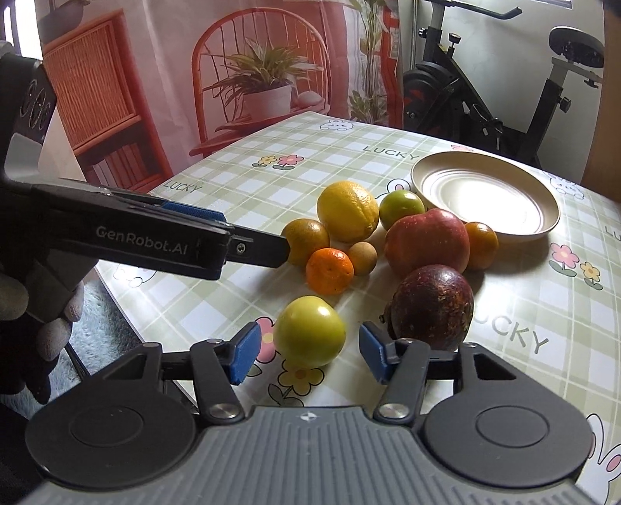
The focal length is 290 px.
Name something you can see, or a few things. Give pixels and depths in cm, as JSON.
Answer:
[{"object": "dark purple fruit", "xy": [433, 307], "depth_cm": 15.1}, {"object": "checked tablecloth", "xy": [241, 171], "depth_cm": 43.8}, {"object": "yellow-green apple", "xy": [309, 331], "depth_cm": 14.5}]

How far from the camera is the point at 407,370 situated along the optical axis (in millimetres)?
76

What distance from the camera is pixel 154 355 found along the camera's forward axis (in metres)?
0.077

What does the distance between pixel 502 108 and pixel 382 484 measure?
1506 mm

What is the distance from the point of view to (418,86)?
108.8 cm

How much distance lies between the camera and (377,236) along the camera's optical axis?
281 millimetres

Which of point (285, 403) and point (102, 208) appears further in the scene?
point (285, 403)

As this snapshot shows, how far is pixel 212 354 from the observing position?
3.36 inches

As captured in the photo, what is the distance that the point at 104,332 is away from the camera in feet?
0.776

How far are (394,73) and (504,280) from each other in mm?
1170

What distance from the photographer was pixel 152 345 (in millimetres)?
83

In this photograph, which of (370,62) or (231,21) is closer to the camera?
(231,21)

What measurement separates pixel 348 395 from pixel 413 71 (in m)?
1.369

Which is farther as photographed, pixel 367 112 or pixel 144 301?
pixel 367 112

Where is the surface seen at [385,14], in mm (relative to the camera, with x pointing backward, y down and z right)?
(-812, -953, 304)

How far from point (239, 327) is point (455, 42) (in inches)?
49.72

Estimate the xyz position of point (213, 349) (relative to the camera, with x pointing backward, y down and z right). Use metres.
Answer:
(-0.090, 0.031, -0.032)

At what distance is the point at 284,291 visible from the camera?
0.247 meters
